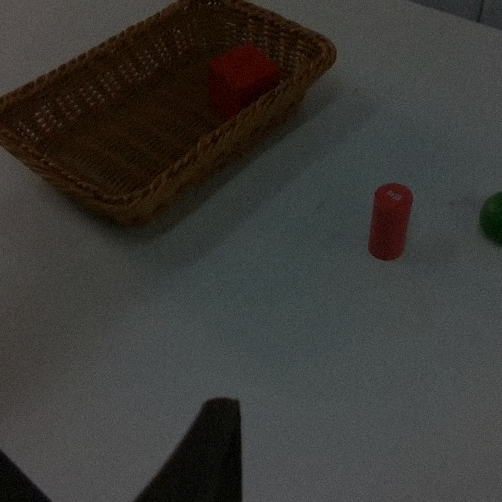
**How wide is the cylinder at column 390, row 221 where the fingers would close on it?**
0.028 meters

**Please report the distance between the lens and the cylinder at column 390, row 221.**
0.475 meters, roughly.

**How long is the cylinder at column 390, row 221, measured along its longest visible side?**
Roughly 0.064 meters at its longest.

